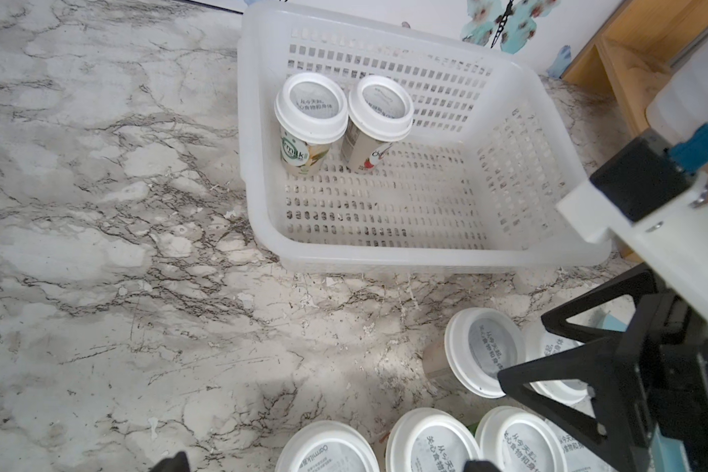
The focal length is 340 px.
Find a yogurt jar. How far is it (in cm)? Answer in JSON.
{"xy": [311, 100], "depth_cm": 33.5}
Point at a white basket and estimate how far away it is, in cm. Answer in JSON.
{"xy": [452, 208], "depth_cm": 43.3}
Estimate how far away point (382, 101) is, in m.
0.360
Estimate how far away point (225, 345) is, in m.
0.302
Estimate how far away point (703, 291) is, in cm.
14.8
